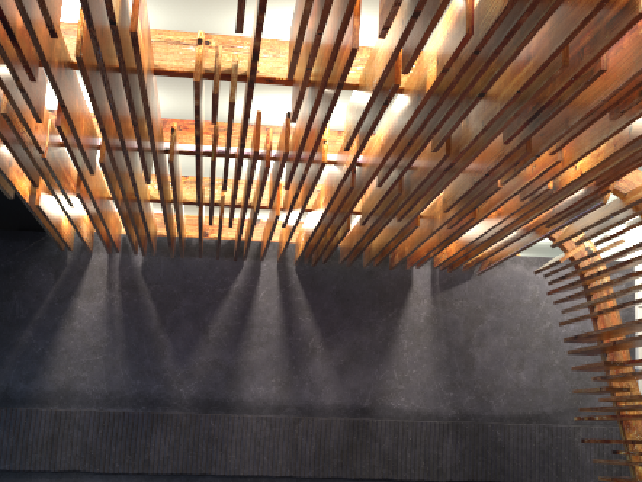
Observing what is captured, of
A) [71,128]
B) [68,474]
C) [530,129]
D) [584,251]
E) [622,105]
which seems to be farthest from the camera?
[68,474]

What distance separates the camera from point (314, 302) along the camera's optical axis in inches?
409

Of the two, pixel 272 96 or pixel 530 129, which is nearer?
pixel 530 129

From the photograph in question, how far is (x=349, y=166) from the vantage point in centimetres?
640

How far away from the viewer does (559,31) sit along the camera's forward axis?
4271 mm

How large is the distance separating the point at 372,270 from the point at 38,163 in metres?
4.15

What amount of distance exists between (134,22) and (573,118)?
197 cm

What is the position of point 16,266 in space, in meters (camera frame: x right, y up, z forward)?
(-2.33, -0.17, 10.24)

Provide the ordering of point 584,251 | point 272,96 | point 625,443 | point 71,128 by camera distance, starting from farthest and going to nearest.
point 584,251
point 625,443
point 272,96
point 71,128

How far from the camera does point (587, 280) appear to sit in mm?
8430

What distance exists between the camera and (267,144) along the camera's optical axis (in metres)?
6.60

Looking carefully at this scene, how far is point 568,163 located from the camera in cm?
616

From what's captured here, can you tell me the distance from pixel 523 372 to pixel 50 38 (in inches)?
256

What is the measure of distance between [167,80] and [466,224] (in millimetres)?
2073

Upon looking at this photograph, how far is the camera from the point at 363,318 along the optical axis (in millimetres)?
10414

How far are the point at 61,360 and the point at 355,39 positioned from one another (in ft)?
20.7

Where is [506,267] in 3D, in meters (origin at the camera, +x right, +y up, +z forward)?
(1.53, -0.22, 10.58)

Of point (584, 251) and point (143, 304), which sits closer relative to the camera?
point (584, 251)

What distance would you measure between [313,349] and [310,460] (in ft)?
2.78

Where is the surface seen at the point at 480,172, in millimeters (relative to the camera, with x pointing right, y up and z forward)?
(825, 355, 6599)

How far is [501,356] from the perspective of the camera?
10.5 m

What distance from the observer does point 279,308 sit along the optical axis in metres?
10.4

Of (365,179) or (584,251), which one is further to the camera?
(584,251)
